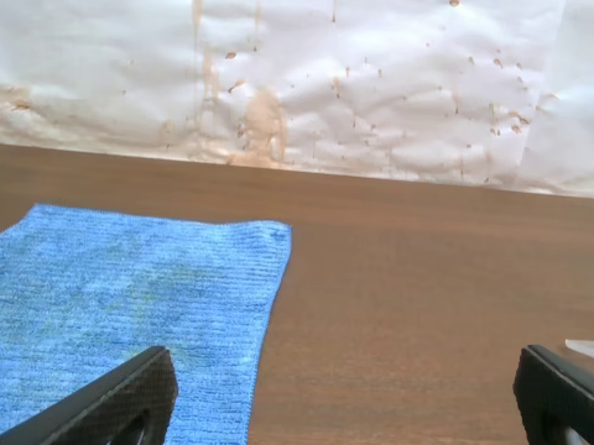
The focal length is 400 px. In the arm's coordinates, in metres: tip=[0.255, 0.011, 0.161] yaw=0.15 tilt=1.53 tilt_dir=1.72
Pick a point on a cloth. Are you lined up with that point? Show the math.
Cloth: at (97, 310)
Spot straight below the gripper: below the image
Gap right in the image ~ -0.196 m
Gap up in the image ~ 0.175 m
Image right, in the arm's axes = (cos(yaw), sin(yaw)) = (cos(0.15), sin(0.15)) = (0.989, 0.149)
Image up, in the arm's axes = (-sin(yaw), cos(yaw)) = (-0.149, 0.989)
Move = gap right * image right + gap up * image up = -0.196 * (0.989, 0.149) + 0.175 * (-0.149, 0.989) = (-0.220, 0.144) m
New position = tip + move = (0.255, 0.011) + (-0.220, 0.144) = (0.035, 0.155) m
Distance to move = sqrt((-0.220)**2 + 0.144**2) = 0.263 m
Lined up (within 0.02 m)? 0.263 >= 0.02, so no
